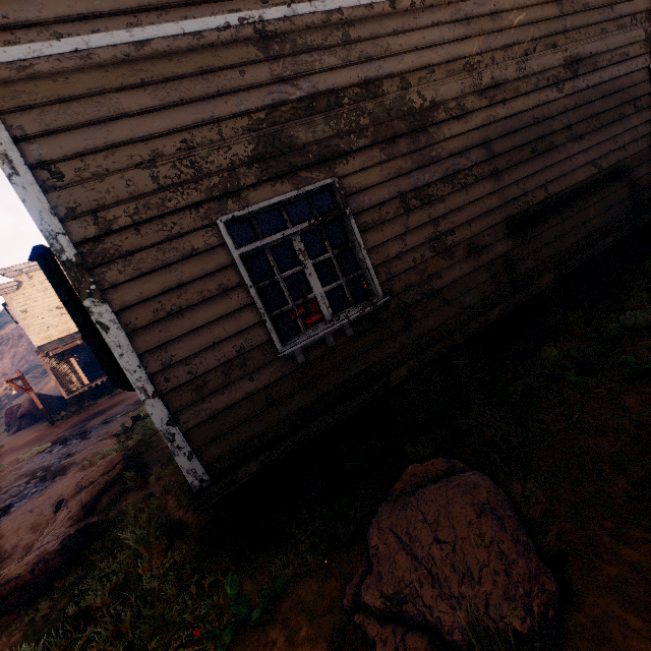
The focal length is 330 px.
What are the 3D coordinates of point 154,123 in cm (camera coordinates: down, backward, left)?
(-183, -294, 155)

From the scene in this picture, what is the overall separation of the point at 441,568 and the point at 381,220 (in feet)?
11.1

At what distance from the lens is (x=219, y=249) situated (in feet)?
10.5

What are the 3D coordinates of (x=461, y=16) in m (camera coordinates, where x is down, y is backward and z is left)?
(-3.94, -4.15, -1.73)

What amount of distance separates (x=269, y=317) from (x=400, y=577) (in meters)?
2.54

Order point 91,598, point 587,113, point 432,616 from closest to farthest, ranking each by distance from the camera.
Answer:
point 432,616 < point 91,598 < point 587,113

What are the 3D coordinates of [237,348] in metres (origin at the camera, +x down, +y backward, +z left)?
(0.23, -3.31, 0.90)

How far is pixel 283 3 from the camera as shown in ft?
10.9

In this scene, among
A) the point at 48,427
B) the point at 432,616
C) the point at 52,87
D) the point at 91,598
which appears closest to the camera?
the point at 432,616

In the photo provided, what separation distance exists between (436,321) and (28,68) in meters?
4.62

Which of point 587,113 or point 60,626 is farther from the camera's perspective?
point 587,113

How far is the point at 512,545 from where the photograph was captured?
231 centimetres

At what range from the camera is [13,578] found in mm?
4336

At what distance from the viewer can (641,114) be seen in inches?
225

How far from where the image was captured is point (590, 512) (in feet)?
8.43

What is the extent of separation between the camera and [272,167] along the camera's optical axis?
11.0 ft

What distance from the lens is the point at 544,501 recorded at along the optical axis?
2783mm

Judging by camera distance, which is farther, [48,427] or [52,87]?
[48,427]

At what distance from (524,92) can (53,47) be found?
217 inches

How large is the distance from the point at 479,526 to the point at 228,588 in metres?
2.28

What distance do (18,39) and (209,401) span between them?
3.34 metres

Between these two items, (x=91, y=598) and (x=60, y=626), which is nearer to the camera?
(x=60, y=626)

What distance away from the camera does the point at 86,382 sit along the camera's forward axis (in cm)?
2062
